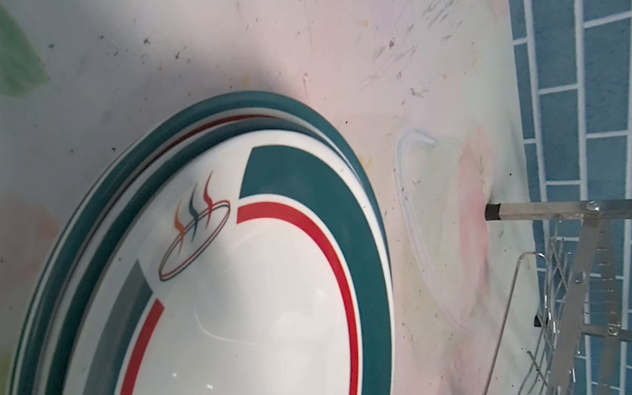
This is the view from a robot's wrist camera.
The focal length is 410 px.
depth of the spot at column 353, row 21: 25.9 cm
the spot at column 623, row 244 / the spot at column 338, row 19 distance: 58.4 cm
distance between the spot at column 545, row 75 and the spot at column 366, row 16: 37.8 cm
the spot at column 545, row 75 camera range: 57.7 cm
the spot at column 5, row 331 camera range: 9.8 cm
the spot at column 366, row 16 z distance from camera: 27.2 cm
dist the spot at column 297, row 388 to the spot at column 5, row 331: 11.4 cm
the spot at column 338, row 19 camera depth: 24.6 cm
